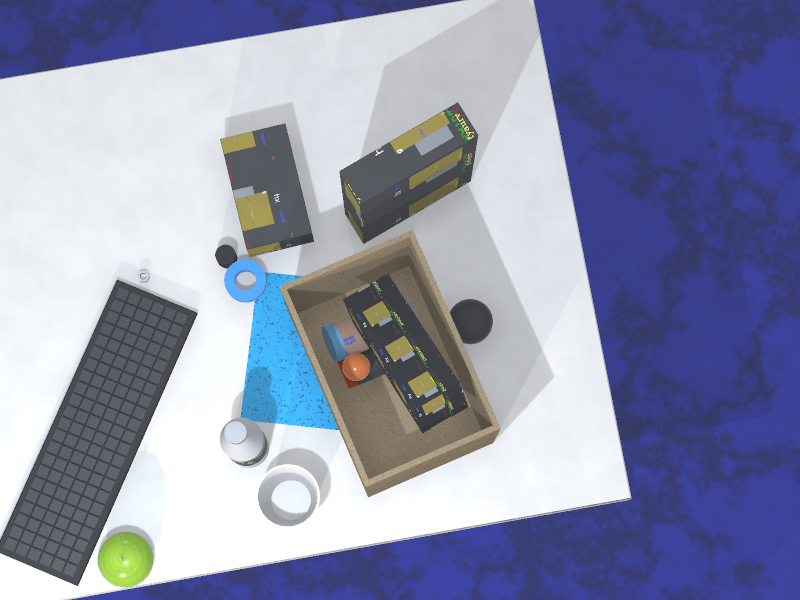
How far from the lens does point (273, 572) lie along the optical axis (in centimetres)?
342.6

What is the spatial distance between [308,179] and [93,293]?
36.4 cm

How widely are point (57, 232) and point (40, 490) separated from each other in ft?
1.271

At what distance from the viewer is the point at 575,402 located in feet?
9.171

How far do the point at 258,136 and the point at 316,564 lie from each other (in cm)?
96.1

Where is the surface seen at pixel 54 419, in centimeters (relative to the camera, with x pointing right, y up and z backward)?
(-50.7, -17.5, -277.8)

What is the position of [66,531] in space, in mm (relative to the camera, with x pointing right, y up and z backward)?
(-485, -336, -2750)

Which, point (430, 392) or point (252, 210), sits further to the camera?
point (252, 210)

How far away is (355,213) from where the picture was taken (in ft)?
8.811

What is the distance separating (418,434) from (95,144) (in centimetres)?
65.6

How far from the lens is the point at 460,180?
280.0 centimetres

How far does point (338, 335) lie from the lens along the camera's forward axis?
270.1cm

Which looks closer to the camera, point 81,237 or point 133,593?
point 81,237

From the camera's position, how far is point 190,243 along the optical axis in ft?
9.301

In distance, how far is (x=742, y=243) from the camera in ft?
11.573

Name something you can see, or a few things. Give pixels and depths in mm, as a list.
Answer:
- ball (472,320): 2748 mm
- box (267,190): 2782 mm

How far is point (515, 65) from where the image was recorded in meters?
2.881

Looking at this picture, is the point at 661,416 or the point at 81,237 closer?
the point at 81,237
